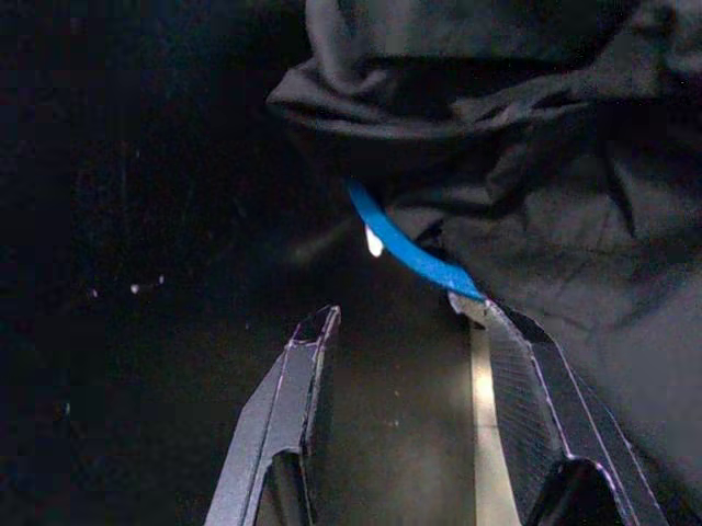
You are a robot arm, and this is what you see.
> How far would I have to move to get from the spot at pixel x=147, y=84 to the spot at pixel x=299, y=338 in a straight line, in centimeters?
I get 16.0 centimetres.
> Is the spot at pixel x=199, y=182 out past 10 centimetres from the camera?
Yes
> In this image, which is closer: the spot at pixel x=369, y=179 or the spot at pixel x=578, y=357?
That would be the spot at pixel x=578, y=357.
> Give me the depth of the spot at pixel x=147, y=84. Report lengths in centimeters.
19.5 centimetres or so.
